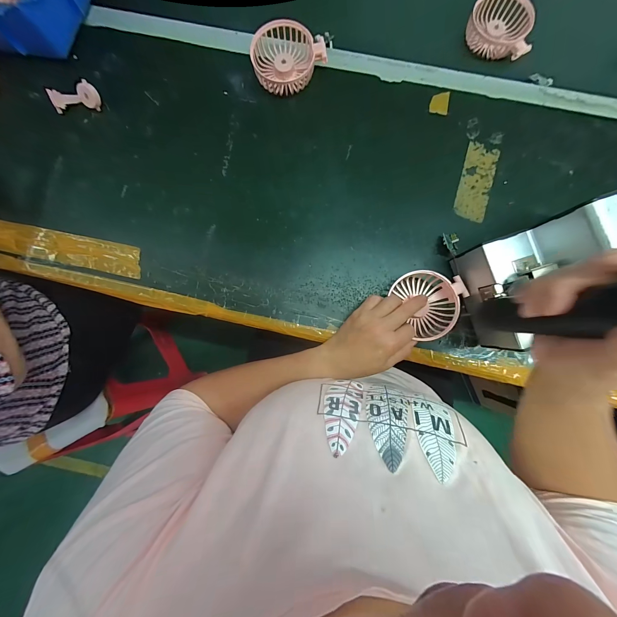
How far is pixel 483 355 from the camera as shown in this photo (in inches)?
14.47

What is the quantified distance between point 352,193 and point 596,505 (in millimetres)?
422

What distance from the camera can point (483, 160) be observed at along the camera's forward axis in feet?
1.25

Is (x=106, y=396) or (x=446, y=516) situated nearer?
(x=446, y=516)

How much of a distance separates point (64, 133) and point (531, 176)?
68.5 centimetres

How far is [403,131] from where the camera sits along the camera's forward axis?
390 millimetres

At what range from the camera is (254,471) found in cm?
21.6

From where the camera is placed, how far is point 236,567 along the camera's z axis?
0.17 meters

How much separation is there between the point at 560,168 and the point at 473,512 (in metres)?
0.46

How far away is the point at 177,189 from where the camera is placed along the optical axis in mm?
391

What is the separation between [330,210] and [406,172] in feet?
0.40

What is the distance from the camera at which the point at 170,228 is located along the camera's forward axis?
15.18 inches

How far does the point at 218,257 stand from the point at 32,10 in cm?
39.4

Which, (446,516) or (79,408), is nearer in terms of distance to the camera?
(446,516)

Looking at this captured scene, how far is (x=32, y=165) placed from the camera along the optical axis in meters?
0.41

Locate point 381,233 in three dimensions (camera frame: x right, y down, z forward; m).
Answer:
(0.105, -0.108, 0.386)

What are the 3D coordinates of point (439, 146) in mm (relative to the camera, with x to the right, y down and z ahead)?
(189, -233, 386)

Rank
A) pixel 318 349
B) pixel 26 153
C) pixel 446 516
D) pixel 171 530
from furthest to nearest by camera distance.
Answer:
pixel 26 153, pixel 318 349, pixel 446 516, pixel 171 530

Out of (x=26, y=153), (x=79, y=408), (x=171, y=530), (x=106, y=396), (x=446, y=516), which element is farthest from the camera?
(x=106, y=396)

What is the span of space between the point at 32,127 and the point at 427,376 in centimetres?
77.7

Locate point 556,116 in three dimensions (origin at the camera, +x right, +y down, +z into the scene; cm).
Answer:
(35.5, -27.5, 38.4)

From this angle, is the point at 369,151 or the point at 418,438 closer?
the point at 418,438

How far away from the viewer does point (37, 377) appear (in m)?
0.44
